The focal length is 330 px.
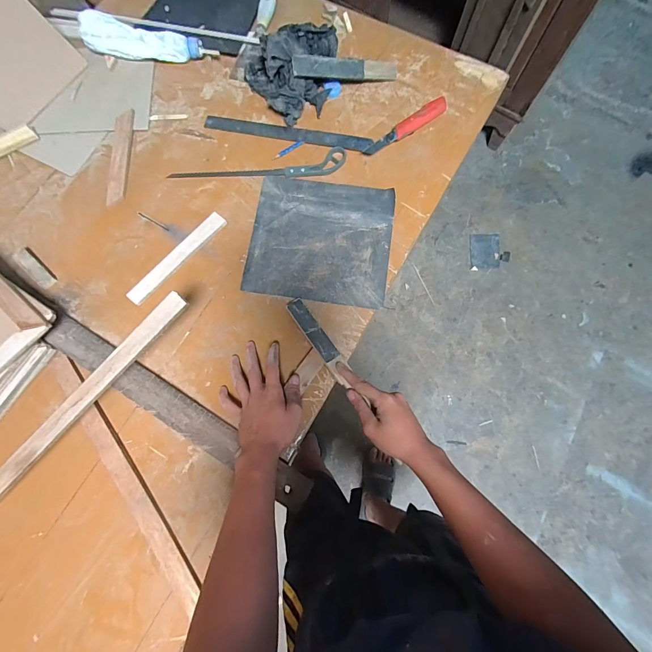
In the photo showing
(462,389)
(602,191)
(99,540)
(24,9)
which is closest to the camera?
(99,540)

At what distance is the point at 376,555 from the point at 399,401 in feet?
0.782

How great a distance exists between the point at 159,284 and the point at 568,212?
1.666m

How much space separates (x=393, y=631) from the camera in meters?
0.289

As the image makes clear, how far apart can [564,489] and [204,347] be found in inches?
54.26

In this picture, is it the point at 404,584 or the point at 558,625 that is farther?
the point at 404,584

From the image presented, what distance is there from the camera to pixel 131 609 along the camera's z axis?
0.459 m

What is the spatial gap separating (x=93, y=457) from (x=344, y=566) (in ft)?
1.343

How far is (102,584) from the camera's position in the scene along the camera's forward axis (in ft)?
1.531

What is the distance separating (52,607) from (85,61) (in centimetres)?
94.5

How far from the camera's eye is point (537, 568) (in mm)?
332

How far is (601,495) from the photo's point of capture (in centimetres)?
119.8

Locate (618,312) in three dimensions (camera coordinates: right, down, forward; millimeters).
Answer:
(1181, -54, 1337)

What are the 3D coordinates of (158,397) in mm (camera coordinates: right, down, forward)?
(-258, 109, 510)

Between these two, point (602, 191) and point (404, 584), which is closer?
point (404, 584)

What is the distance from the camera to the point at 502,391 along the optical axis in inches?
50.88

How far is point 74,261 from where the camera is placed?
0.574 metres

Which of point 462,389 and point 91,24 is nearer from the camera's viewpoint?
point 91,24

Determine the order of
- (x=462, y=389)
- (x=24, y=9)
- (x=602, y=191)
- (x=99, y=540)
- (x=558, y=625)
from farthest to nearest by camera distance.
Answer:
(x=602, y=191)
(x=462, y=389)
(x=24, y=9)
(x=99, y=540)
(x=558, y=625)

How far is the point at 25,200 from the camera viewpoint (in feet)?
1.998

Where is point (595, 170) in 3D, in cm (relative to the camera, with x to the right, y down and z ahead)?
(119.6, -68.9, 147.4)

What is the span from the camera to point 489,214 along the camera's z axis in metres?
1.435

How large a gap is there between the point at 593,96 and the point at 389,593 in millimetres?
2166
